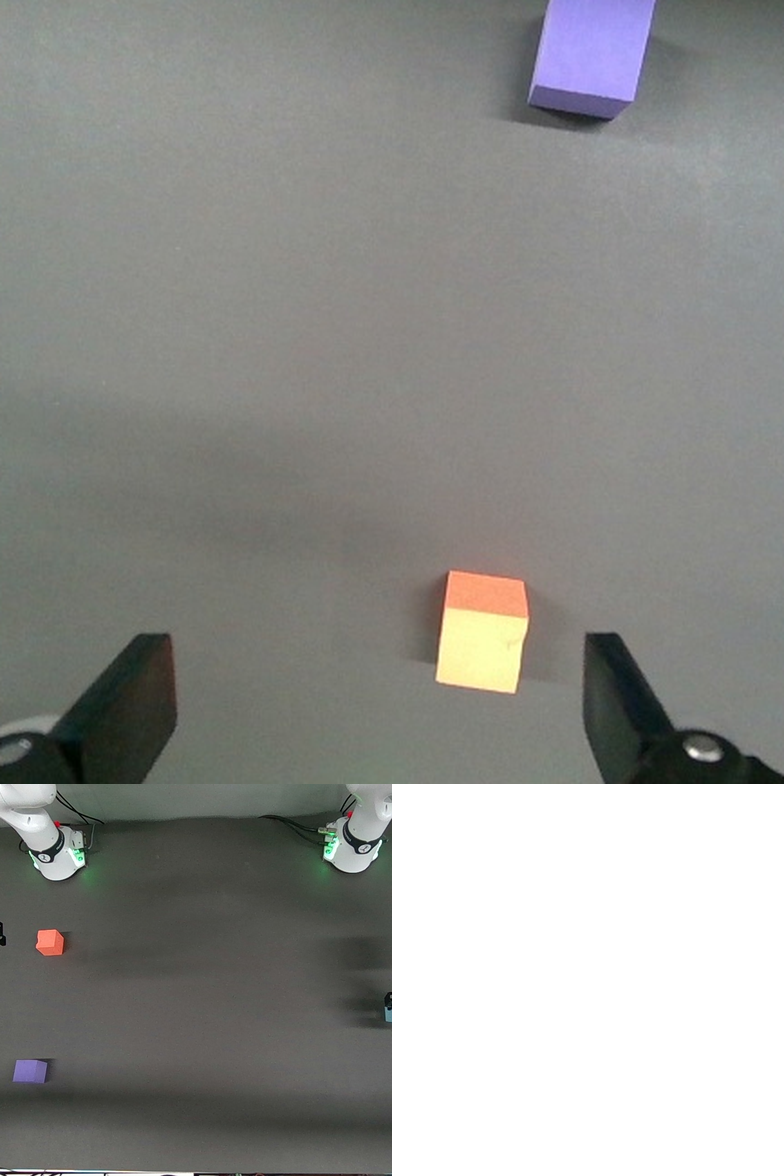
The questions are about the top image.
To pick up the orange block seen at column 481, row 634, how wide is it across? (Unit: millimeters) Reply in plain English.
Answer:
The orange block seen at column 481, row 634 measures 62 millimeters across.
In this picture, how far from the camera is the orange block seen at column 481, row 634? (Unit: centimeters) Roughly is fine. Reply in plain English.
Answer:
The camera is separated from the orange block seen at column 481, row 634 by 50 centimeters.
